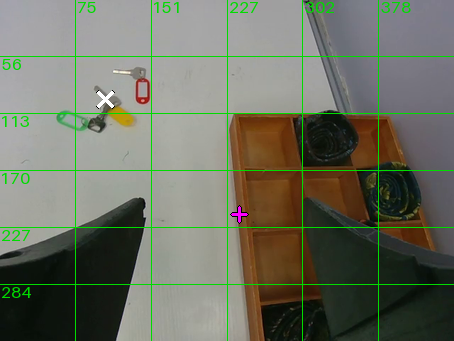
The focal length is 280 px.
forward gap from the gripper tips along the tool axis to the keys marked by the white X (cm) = 27.7
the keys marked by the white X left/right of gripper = left
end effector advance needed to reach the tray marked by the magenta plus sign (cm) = 11.3
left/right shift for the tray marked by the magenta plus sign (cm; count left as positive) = -1.9
